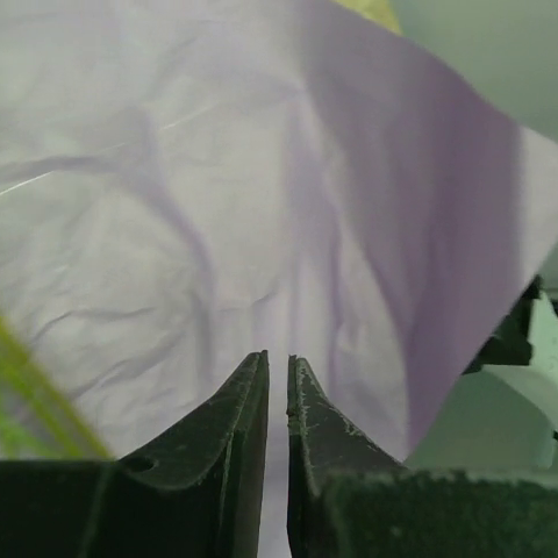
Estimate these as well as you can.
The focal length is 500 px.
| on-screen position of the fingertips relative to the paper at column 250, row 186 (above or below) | below |
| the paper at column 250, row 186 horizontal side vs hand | left |
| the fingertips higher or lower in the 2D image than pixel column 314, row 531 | higher |
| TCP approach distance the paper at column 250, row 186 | 7.0 in |
